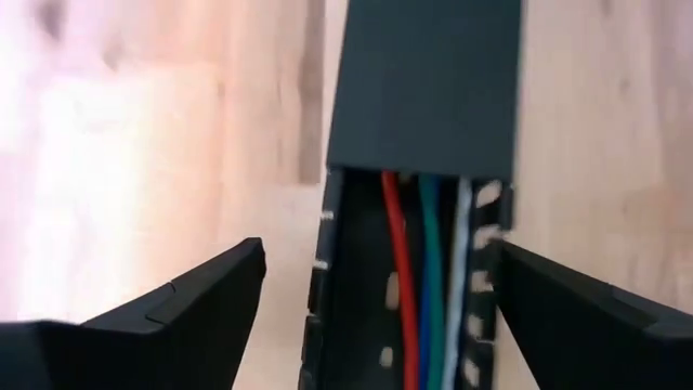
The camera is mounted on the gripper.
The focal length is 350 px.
my fingertips and the lid at column 427, row 75, less than 9 cm apart? (yes/no)
yes
